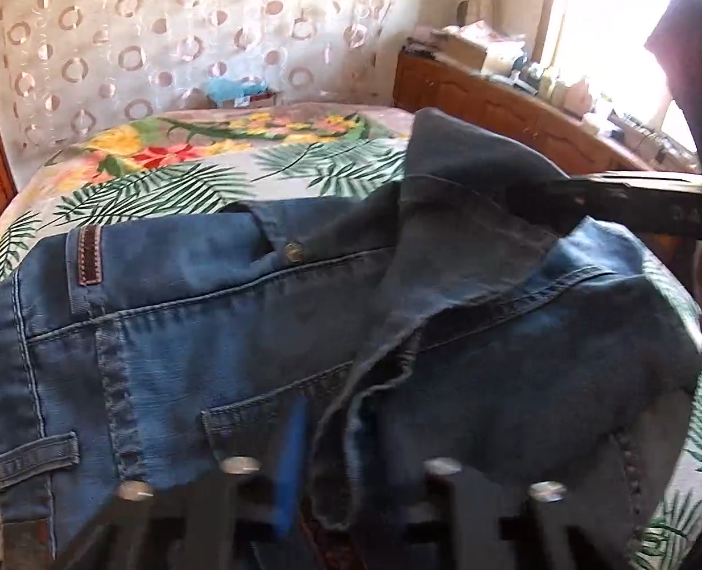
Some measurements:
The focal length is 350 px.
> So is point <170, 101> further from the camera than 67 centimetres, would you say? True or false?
true
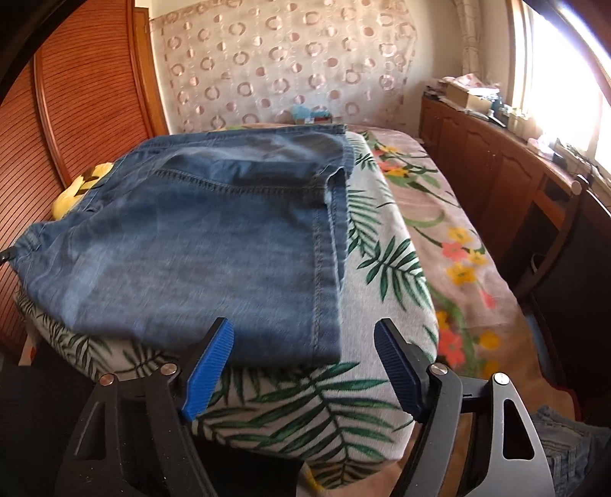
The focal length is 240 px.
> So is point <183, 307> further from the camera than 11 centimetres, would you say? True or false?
true
